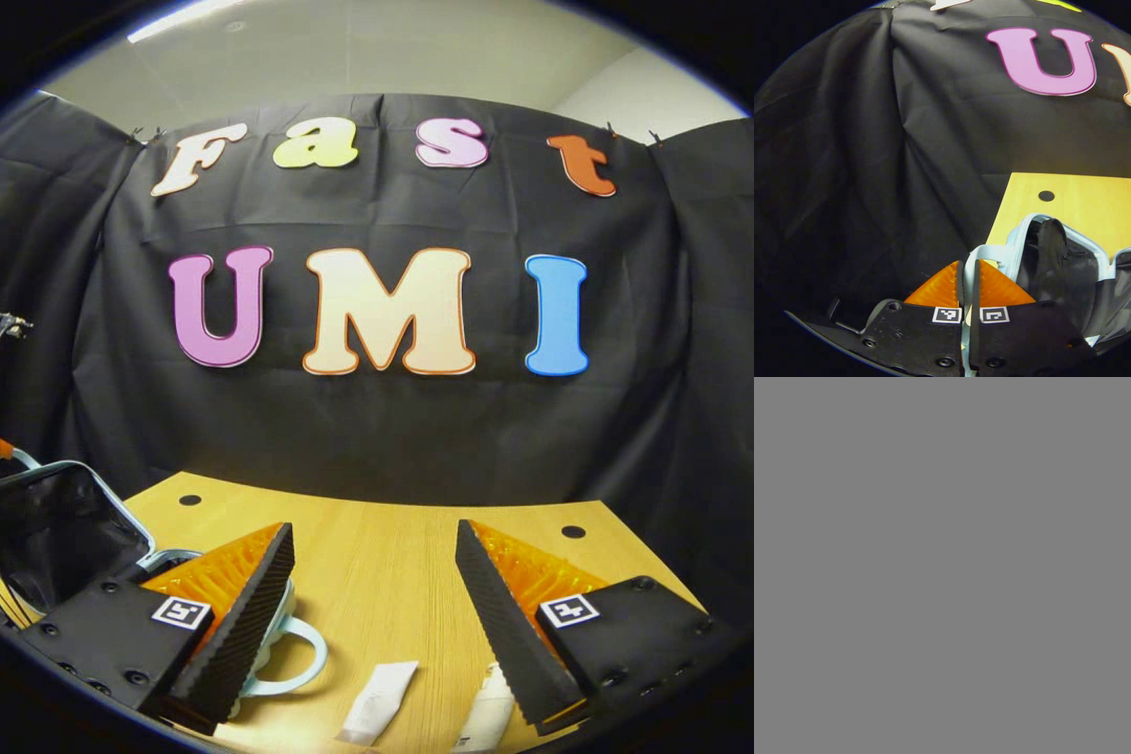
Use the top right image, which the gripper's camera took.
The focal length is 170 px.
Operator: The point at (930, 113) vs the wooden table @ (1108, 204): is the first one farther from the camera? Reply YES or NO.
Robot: YES.
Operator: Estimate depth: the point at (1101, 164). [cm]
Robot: About 37.5 cm.
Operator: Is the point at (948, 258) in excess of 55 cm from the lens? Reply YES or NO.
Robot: YES.
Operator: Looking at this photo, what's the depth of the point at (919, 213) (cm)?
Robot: About 69.3 cm.
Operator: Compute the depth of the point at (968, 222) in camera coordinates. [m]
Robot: About 0.837 m.
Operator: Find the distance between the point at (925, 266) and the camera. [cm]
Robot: About 74.3 cm.
